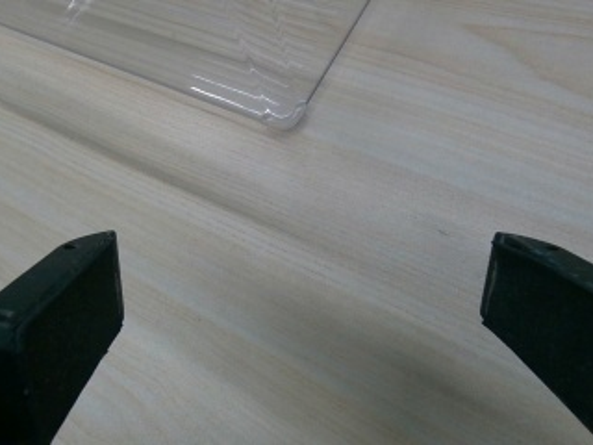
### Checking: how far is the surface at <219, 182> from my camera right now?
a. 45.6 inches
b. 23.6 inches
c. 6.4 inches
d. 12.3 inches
c

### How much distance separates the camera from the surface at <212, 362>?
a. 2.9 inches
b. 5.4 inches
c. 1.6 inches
b

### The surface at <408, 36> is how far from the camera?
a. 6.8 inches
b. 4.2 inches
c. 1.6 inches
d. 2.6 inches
a

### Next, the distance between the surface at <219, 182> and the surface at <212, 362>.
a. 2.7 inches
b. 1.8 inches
a

